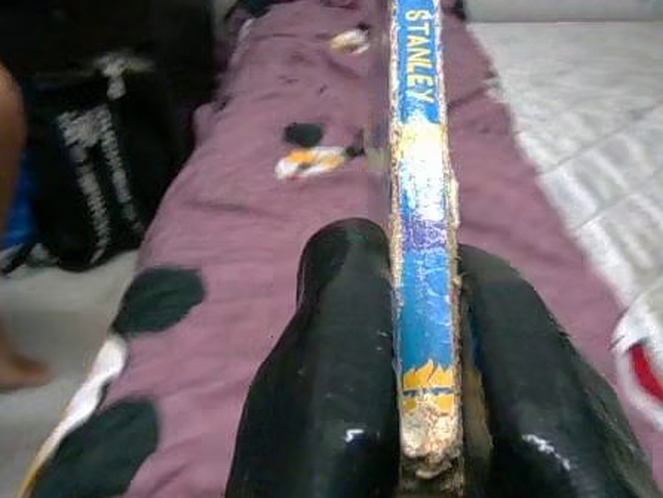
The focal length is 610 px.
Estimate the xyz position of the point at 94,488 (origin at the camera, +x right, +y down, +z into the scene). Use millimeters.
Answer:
(-134, 135, 358)

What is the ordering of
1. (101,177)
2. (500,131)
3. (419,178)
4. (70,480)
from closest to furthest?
(419,178), (70,480), (500,131), (101,177)

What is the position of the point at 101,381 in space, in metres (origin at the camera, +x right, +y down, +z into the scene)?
(-0.163, 0.094, 0.445)

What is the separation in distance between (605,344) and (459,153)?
318mm

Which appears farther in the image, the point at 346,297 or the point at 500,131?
the point at 500,131

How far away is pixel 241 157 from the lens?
729 mm

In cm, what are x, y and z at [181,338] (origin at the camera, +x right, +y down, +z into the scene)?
(-11.1, 6.6, 46.3)

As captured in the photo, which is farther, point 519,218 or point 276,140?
point 276,140

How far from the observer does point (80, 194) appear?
3.837 ft

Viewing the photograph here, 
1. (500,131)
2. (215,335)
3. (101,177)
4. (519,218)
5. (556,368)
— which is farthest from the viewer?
(101,177)

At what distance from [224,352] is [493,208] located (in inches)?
11.52

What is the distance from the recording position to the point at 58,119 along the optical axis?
1.113 m

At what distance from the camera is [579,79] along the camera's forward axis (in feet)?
3.188

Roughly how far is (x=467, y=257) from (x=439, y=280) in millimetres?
11

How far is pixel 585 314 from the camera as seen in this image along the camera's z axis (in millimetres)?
445

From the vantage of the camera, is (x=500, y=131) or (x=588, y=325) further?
(x=500, y=131)

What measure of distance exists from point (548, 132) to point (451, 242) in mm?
782

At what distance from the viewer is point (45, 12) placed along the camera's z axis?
1.005 m

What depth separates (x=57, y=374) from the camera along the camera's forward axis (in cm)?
101.7

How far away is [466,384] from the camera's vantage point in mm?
70

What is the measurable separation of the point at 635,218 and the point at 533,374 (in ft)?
2.040

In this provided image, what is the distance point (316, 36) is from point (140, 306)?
0.725 m

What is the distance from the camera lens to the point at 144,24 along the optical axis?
1028mm
